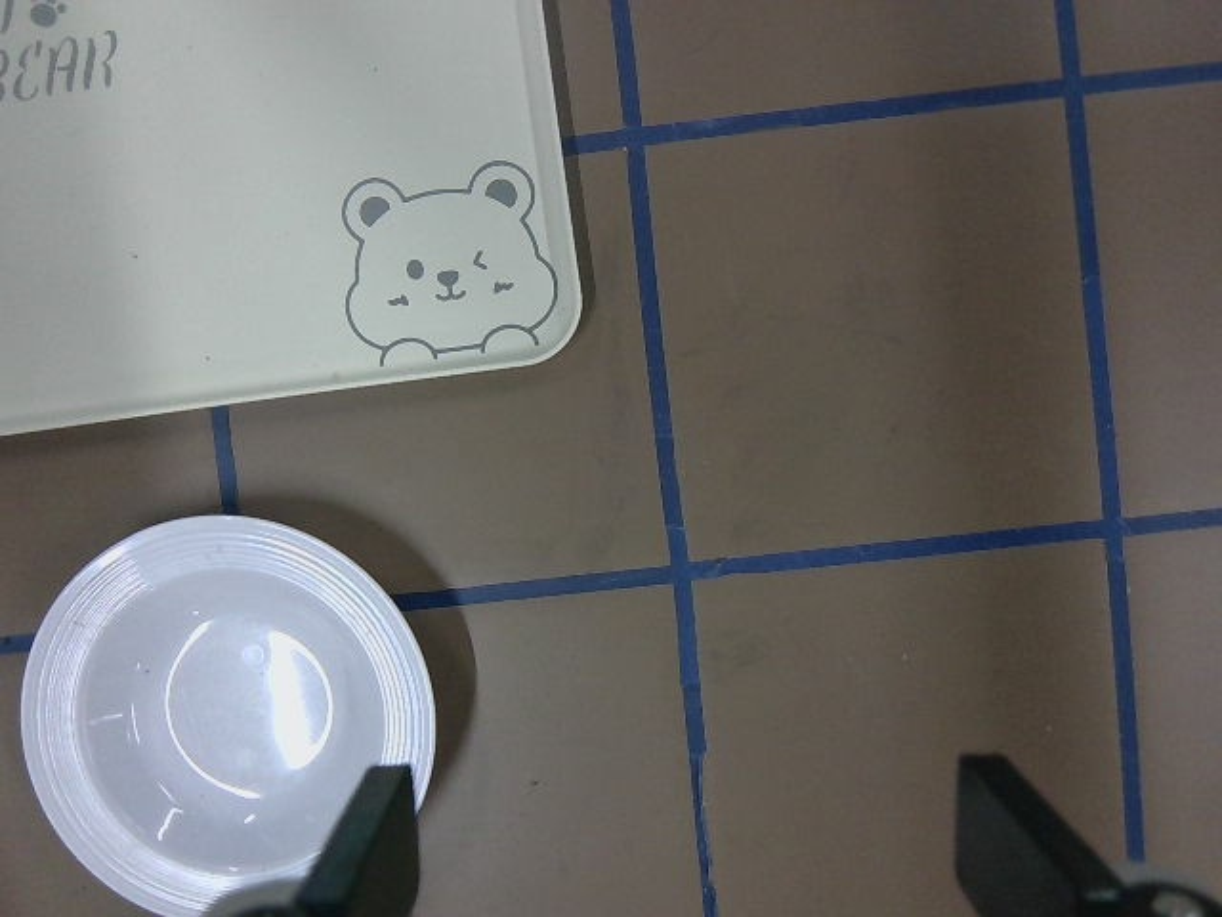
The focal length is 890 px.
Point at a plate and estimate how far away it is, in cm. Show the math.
Position in the image: (218, 717)
Edge pixels: (21, 716), (434, 716)
Span in pixels = 434 − 21 = 413 px
True span ≈ 22.0 cm
Distance from the camera = focal length × true span ÷ span in pixels = 890 × 22.0 ÷ 413 = 47.4 cm
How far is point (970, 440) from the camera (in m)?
0.485
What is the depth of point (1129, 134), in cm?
47.0
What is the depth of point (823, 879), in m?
0.505
